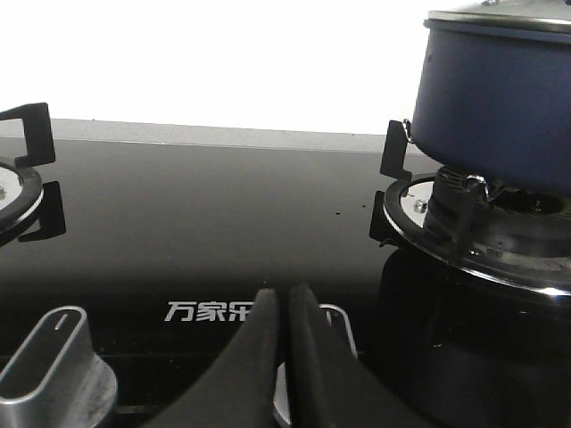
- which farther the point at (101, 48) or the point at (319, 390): the point at (101, 48)
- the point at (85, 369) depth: 15.4 cm
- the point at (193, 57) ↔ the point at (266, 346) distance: 48.8 cm
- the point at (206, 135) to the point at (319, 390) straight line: 47.0 cm
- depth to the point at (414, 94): 56.4 cm
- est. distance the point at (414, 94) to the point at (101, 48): 38.1 cm
